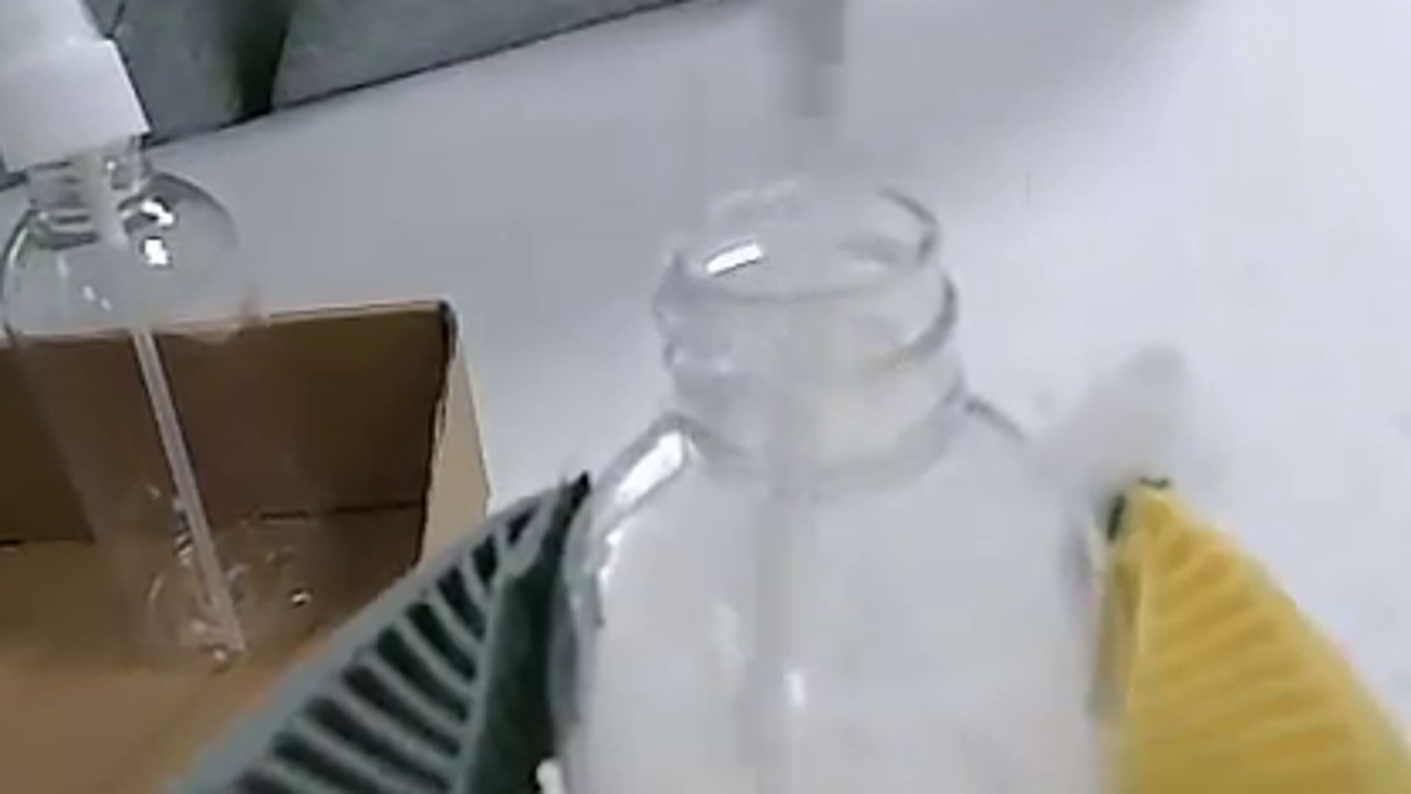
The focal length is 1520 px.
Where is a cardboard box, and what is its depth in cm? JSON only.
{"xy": [18, 751], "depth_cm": 27.7}
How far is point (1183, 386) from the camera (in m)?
0.354
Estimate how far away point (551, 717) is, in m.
0.110
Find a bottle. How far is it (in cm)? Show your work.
Pixel: (835, 596)
Opposite edges: (565, 608), (1095, 608)
Size in the image = 1095 − 565 = 530 px
Physical size ≈ 3.9 cm
Depth = focal length × physical size / size in the image = 1520 × 3.9 / 530 = 11.2 cm
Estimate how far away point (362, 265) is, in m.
0.422
